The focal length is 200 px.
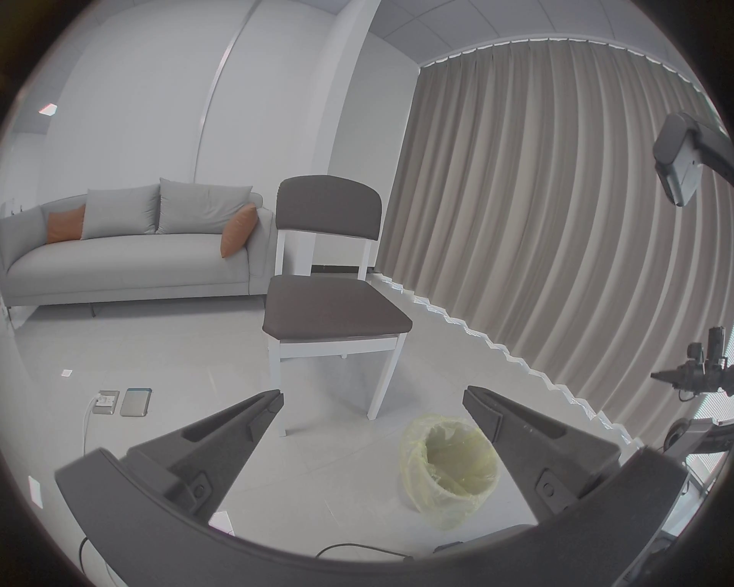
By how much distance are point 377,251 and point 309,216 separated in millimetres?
1934

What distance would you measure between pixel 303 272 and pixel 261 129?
4.399 ft

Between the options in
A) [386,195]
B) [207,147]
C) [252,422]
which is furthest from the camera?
[386,195]

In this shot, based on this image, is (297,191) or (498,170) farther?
(498,170)

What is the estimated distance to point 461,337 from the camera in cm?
146.1

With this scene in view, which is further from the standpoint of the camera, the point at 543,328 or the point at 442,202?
the point at 442,202

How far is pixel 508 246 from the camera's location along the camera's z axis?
129.1 centimetres

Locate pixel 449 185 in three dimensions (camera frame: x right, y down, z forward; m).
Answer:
(0.776, -1.023, 1.629)

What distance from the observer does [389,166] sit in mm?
2092

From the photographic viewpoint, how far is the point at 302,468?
45.6cm

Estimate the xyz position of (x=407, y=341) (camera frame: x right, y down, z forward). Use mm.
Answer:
(268, 314, 1273)

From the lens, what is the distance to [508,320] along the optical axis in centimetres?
131.9

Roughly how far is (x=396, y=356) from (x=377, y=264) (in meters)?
2.090

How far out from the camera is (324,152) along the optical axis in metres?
1.048

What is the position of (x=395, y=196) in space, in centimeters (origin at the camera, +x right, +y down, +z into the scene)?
(34.2, -118.9, 225.0)

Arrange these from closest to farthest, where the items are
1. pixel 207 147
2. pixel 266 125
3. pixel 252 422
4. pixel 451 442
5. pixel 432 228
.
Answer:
pixel 252 422, pixel 451 442, pixel 207 147, pixel 266 125, pixel 432 228

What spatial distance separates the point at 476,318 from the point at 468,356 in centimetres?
44.4

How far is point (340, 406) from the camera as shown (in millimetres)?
712

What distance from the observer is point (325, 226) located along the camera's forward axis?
67.9cm

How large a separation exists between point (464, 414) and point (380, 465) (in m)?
0.472

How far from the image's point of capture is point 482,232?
4.693 feet

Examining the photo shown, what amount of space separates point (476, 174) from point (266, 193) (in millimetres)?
1852
